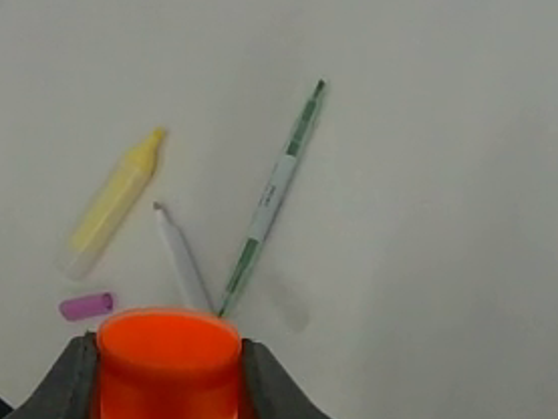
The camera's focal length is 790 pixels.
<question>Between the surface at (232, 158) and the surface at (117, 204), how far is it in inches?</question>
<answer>~2.9 in</answer>
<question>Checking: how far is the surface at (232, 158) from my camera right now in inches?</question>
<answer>Around 17.4 in.</answer>
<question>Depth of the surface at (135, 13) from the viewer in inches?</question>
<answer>Its depth is about 20.0 in.</answer>
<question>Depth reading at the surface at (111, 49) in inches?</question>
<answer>Close to 19.9 in.</answer>
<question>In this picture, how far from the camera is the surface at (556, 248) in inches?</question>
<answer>It's roughly 14.2 in from the lens.</answer>
